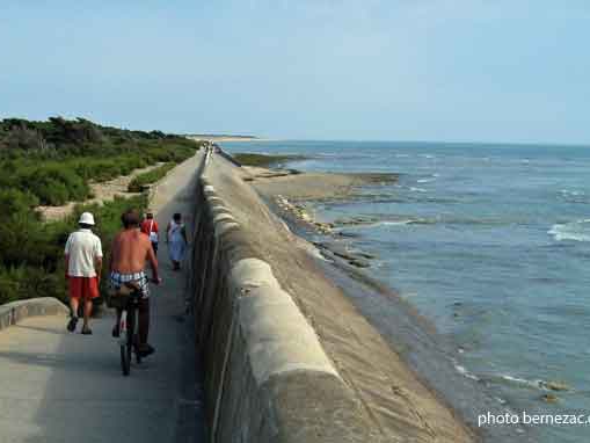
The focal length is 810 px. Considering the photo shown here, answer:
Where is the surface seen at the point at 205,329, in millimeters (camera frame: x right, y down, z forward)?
(-889, 1079, 8005)

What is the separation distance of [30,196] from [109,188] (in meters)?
10.6

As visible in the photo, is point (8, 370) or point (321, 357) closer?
point (321, 357)

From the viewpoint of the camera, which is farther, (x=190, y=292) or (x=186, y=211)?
(x=186, y=211)

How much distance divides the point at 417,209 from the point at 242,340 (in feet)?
130

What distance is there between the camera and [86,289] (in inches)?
362

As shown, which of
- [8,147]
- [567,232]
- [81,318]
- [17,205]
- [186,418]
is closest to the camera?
[186,418]

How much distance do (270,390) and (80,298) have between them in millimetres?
6196

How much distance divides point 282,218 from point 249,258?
29.1m

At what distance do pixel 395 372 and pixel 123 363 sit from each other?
414 cm

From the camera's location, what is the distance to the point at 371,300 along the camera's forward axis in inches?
678

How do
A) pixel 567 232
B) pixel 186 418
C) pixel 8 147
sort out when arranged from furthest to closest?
1. pixel 8 147
2. pixel 567 232
3. pixel 186 418

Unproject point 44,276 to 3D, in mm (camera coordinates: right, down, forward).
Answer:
(-3706, 815, 11845)

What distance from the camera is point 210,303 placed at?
27.0ft

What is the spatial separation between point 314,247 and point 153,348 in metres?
17.9

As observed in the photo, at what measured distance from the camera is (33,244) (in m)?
12.8

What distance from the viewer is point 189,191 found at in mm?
33062

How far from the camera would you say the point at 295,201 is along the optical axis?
49.2m

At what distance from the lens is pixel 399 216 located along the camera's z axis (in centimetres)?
3982

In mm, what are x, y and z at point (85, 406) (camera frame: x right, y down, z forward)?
(-1672, 1473, 6384)

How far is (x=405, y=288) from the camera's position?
19.4 metres

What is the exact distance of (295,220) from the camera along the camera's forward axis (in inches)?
1407

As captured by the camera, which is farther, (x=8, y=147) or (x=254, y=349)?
(x=8, y=147)
